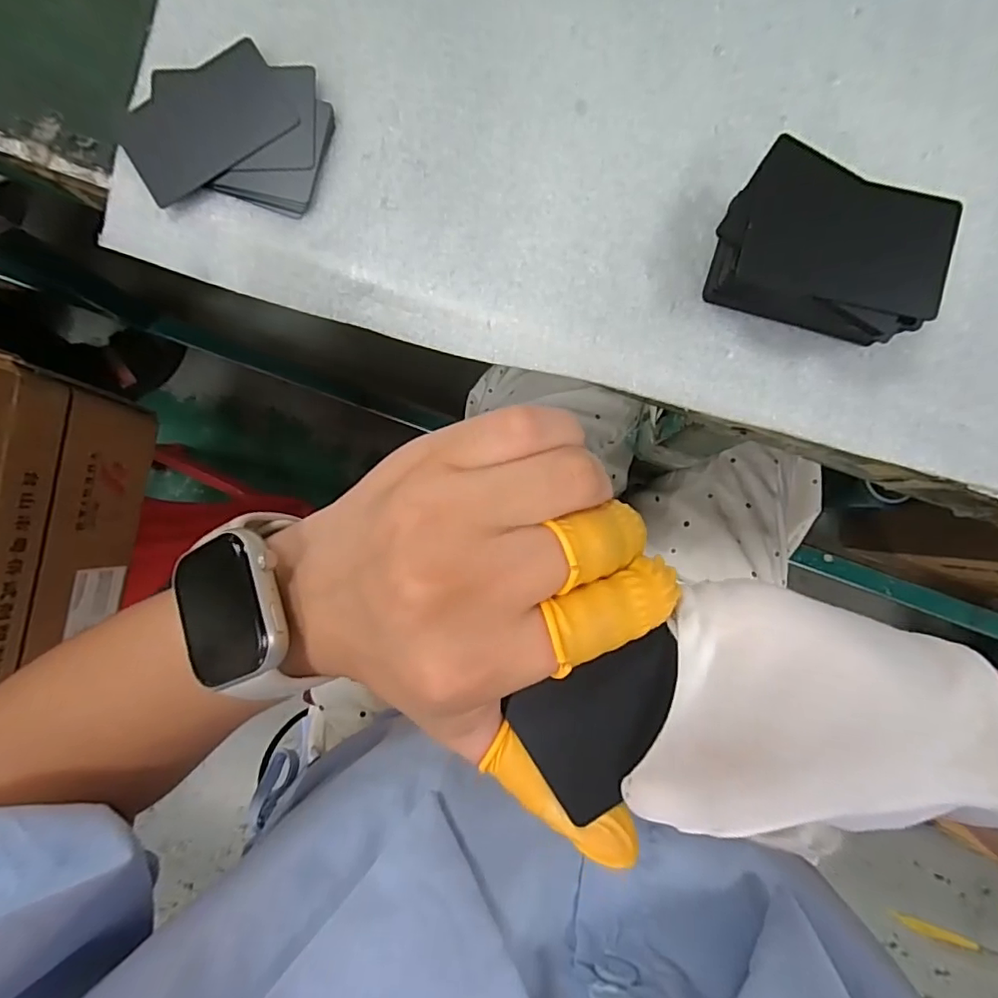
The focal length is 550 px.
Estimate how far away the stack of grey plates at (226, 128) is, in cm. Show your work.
Opposite edges: (120, 132), (333, 132)
Actual size ≈ 10.9 cm
Size in pixels = 333 - 120 = 213 px
Distance from the camera = focal length · actual size / size in pixels = 550 · 10.9 / 213 = 28.1 cm
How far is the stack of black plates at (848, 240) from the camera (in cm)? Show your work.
Opposite edges: (722, 219), (946, 280)
Actual size ≈ 10.8 cm
Size in pixels = √((946 - 722)² + (280 - 219)²) = 232 px
Distance from the camera = focal length · actual size / size in pixels = 550 · 10.8 / 232 = 25.6 cm
